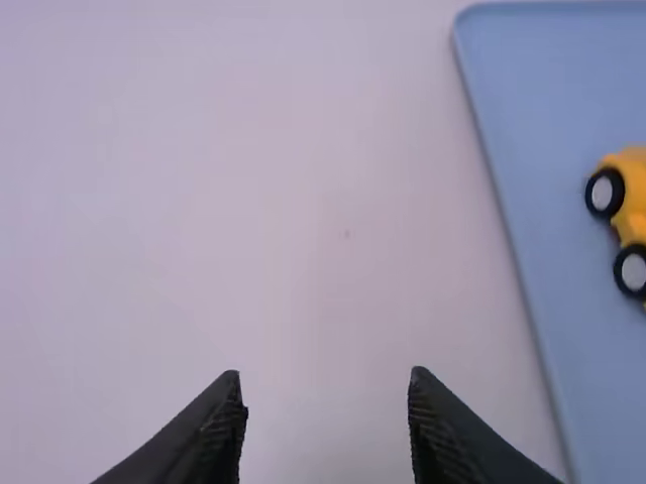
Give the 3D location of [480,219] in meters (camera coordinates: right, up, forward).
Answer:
(0.092, 0.016, 0.233)

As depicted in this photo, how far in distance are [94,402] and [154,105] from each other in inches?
8.00

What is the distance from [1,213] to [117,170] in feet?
0.236

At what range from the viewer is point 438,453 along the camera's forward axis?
0.235 ft

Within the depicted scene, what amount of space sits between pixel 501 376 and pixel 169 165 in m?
0.230

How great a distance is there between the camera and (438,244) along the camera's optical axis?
0.738 feet

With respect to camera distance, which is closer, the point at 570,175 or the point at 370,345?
the point at 370,345

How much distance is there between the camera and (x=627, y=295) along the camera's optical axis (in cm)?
20.2

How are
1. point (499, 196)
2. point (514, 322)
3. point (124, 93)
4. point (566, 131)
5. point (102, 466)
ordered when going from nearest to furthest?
point (102, 466)
point (514, 322)
point (499, 196)
point (566, 131)
point (124, 93)

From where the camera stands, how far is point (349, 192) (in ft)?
0.801

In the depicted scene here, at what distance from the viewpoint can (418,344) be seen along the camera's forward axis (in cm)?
19.8

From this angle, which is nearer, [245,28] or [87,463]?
[87,463]

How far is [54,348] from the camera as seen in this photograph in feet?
0.656

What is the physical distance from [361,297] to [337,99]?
153mm

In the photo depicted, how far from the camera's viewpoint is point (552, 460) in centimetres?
17.2

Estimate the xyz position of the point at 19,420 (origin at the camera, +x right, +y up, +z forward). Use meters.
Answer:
(-0.143, -0.082, 0.184)

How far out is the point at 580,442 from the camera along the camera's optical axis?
17.3 cm
